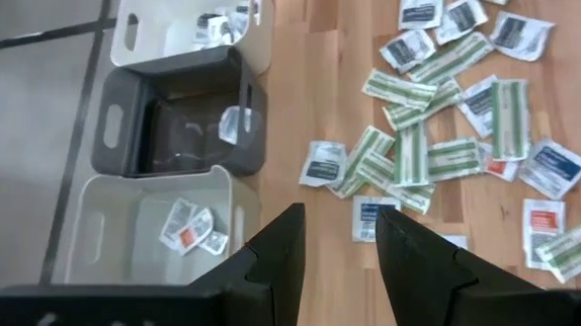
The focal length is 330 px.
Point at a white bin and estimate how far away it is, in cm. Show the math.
Location: (118, 255)
Edges: (74, 225), (257, 225)
Span in the image = 257 - 74 = 183 px
Real span ≈ 20.6 cm
Depth = focal length * real span / span in the image = 330 * 20.6 / 183 = 37.1 cm
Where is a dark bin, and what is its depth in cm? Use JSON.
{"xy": [173, 93], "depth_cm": 45.8}
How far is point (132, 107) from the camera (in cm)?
43.3
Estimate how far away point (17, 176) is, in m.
1.775
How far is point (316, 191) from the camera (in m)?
0.375
